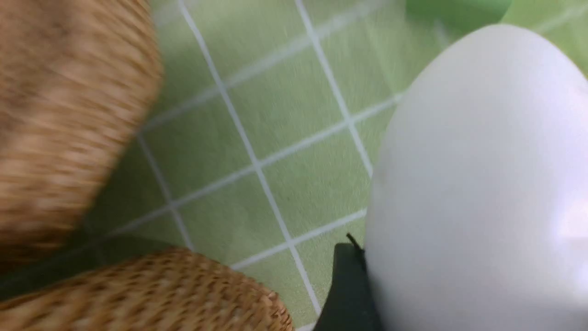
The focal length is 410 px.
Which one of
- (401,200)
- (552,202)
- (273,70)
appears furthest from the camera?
(273,70)

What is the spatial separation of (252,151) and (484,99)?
117mm

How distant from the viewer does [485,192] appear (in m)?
0.081

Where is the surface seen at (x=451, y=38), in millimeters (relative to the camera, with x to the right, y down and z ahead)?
(62, -53, 168)

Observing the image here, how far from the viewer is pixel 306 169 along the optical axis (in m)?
0.182

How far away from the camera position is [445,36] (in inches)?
6.62

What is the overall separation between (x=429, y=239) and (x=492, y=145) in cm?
2.3

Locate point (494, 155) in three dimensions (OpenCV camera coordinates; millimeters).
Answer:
(39, -3, 82)

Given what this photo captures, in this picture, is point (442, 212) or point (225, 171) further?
point (225, 171)

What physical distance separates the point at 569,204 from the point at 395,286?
39 mm

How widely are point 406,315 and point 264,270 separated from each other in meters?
0.103

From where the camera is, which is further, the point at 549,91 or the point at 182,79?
the point at 182,79

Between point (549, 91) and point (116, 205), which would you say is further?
point (116, 205)

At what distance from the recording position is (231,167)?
188 mm

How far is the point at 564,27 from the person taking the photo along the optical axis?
157 mm

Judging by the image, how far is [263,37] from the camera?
0.183m

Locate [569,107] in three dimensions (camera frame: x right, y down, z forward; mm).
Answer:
(52, -12, 80)

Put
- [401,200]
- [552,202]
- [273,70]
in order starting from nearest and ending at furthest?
[552,202], [401,200], [273,70]

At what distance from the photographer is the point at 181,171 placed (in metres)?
0.192

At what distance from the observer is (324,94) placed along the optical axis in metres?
0.180

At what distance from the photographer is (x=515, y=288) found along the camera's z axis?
0.078 meters

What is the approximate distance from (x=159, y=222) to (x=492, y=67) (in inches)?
6.17

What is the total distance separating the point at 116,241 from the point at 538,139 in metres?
0.181
